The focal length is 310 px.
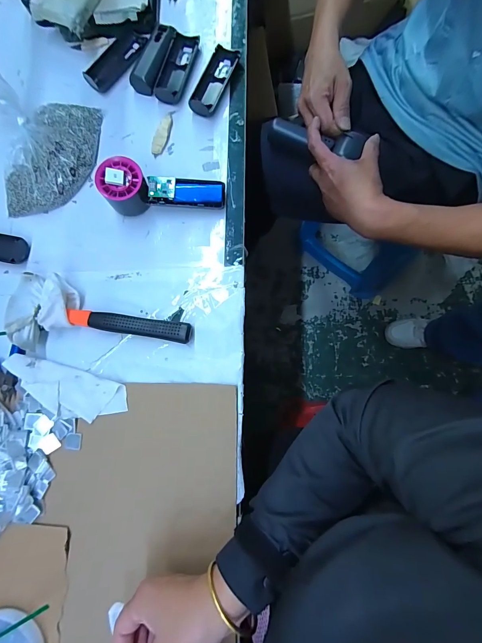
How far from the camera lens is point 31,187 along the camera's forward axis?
428 mm

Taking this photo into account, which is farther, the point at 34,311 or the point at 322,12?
the point at 322,12

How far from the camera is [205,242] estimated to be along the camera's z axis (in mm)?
421

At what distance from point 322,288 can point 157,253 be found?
0.81 m

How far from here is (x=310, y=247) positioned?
3.398 ft

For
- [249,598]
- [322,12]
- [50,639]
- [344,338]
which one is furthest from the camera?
[344,338]

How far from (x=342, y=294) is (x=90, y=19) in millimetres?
946

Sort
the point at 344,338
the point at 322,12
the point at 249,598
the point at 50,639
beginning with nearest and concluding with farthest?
1. the point at 249,598
2. the point at 50,639
3. the point at 322,12
4. the point at 344,338

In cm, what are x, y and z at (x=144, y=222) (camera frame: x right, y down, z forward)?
(-13.4, -13.8, 43.4)

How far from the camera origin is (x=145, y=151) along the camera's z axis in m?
0.44

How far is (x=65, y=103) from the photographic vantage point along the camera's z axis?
0.45 metres

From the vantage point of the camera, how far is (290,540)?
0.28 metres

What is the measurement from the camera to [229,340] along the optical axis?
0.40 meters

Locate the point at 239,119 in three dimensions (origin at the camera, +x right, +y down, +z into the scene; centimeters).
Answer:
(-0.1, -28.5, 44.2)

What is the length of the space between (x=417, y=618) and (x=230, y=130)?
20.18 inches

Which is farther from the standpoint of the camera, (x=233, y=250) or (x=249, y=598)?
(x=233, y=250)

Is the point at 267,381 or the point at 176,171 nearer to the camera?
the point at 176,171

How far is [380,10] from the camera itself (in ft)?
3.20

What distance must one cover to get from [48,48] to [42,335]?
1.462 feet

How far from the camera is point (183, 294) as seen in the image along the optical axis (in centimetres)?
41.4

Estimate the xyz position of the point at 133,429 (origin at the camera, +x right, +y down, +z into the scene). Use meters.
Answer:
(-0.158, 0.160, 0.458)

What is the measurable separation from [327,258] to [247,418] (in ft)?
2.03

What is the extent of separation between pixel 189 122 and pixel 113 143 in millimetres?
114
